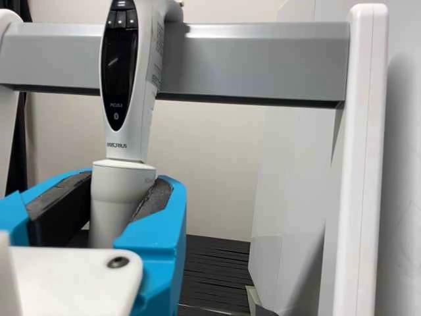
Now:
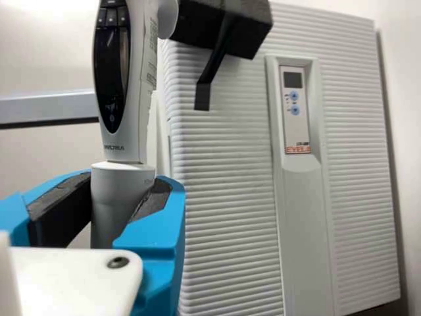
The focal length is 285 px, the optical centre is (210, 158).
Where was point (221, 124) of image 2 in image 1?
out of view
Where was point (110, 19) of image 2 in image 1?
moved
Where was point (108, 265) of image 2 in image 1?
on the gripper
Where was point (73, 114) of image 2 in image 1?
[223, 87]
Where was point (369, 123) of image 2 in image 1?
out of view
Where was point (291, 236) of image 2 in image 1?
out of view
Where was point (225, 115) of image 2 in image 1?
out of view
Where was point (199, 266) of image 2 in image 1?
out of view
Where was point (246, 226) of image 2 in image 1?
out of view
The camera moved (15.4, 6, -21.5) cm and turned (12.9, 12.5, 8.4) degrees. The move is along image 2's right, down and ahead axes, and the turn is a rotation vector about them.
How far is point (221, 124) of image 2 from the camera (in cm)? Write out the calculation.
Match in image 1: out of view, so can't triangulate
Depth by eye: about 35.3 cm
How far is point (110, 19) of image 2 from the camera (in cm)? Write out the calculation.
Match in image 1: it moved, so can't triangulate
Depth by eye: about 10.9 cm
